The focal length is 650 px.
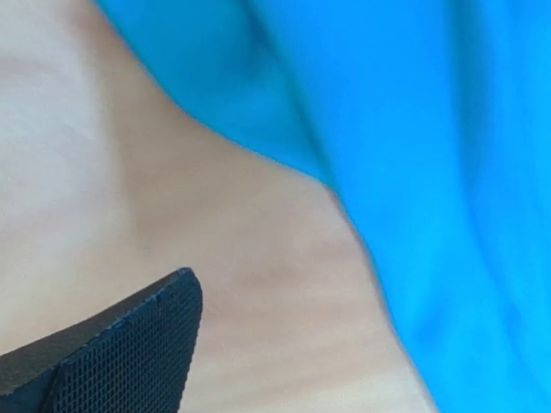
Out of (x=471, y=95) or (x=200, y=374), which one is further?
(x=200, y=374)

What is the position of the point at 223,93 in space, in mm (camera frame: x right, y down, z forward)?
(-16, -38, 221)

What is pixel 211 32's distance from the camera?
0.21 metres

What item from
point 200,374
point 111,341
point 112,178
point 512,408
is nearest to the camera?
point 111,341

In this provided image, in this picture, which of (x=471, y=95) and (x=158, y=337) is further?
(x=471, y=95)

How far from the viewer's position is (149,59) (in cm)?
21.5

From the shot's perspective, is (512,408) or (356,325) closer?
(356,325)

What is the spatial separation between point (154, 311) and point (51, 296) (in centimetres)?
12.6

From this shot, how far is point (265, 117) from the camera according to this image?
0.23 metres

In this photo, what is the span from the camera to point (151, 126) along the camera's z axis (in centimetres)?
22.3

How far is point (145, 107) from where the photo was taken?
22.1 cm

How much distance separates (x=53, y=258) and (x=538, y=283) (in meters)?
0.19

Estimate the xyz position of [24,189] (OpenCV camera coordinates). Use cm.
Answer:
(-7.9, -0.6, 22.5)

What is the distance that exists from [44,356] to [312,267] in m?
0.16

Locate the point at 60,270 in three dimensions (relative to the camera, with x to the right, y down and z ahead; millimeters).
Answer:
(-71, 22, 235)

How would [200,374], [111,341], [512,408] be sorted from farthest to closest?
[512,408], [200,374], [111,341]

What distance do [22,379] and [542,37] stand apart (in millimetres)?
210

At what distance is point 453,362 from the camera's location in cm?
27.1

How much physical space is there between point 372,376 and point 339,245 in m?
0.06

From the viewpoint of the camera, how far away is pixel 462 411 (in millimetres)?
280

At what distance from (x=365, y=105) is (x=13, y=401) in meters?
0.17

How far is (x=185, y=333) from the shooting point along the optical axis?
0.466 feet

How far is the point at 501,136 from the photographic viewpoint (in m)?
0.24
